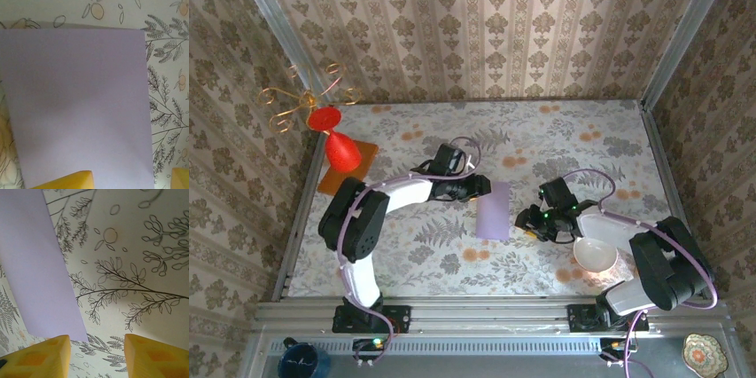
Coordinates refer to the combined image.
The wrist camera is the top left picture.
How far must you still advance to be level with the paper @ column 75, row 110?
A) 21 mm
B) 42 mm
B

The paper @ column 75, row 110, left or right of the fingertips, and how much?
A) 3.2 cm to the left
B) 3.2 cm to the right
A

